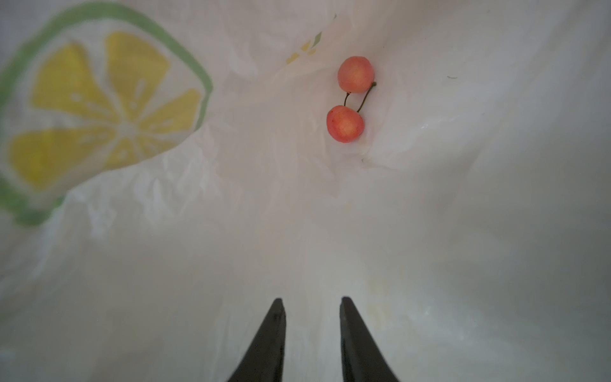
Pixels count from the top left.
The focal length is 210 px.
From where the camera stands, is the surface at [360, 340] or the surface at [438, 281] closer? The surface at [360, 340]
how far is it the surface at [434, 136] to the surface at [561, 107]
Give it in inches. 3 inches
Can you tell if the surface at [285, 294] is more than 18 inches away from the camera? No
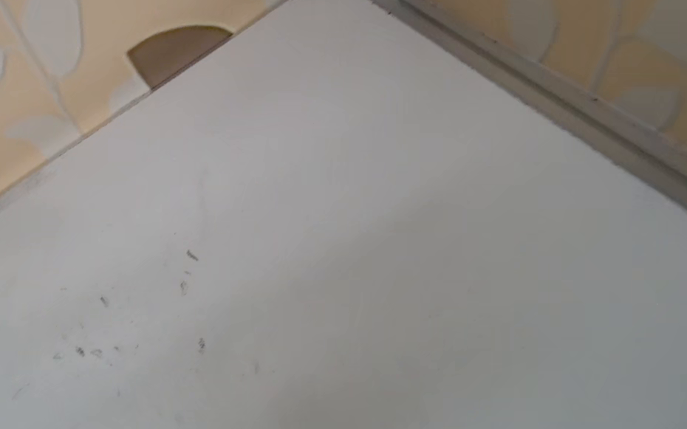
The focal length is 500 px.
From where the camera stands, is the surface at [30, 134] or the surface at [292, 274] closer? The surface at [292, 274]
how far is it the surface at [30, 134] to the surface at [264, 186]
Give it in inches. 11 inches
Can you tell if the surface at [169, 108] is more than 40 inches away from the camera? No
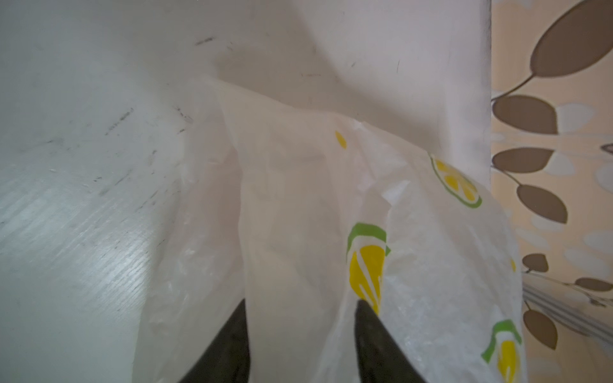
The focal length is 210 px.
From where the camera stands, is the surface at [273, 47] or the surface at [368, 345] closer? The surface at [368, 345]
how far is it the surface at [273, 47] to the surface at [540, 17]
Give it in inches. 15 inches
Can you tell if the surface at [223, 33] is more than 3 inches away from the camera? Yes
